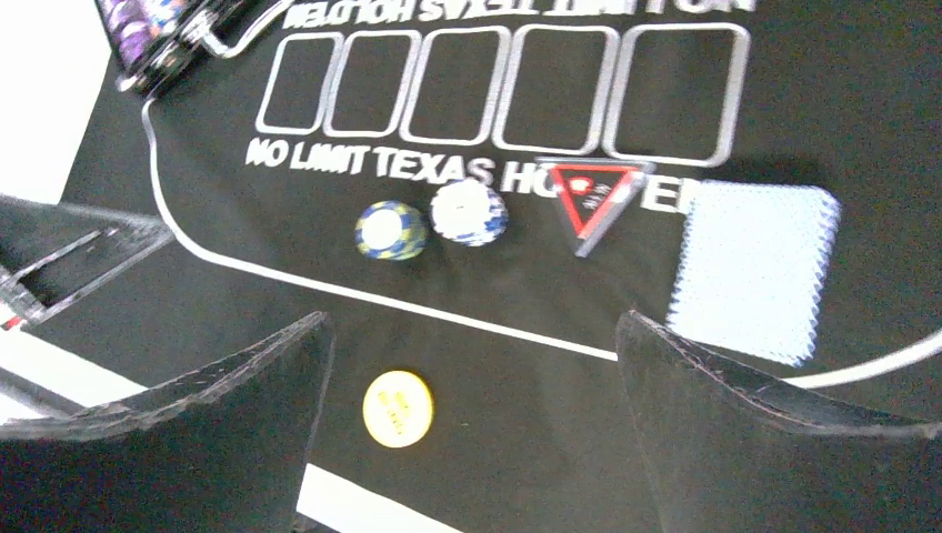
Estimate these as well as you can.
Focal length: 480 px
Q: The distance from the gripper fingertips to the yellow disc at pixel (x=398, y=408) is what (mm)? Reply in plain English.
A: From the end effector fingertips to the yellow disc at pixel (x=398, y=408) it is 202mm.
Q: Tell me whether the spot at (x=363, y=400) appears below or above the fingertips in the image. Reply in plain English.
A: The spot at (x=363, y=400) appears below the fingertips in the image.
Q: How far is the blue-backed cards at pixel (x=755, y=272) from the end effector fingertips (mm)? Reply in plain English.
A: Measured at the fingertips, my distance to the blue-backed cards at pixel (x=755, y=272) is 180mm.
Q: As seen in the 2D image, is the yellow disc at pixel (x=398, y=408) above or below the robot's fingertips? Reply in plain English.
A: The yellow disc at pixel (x=398, y=408) appears below the robot's fingertips in the 2D image.
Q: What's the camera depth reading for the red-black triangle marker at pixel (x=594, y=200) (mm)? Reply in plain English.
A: Looking through the camera, the red-black triangle marker at pixel (x=594, y=200) is about 299mm away.
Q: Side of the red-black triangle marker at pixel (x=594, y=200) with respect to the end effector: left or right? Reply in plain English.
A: Relative to the gripper, the red-black triangle marker at pixel (x=594, y=200) is on the right.
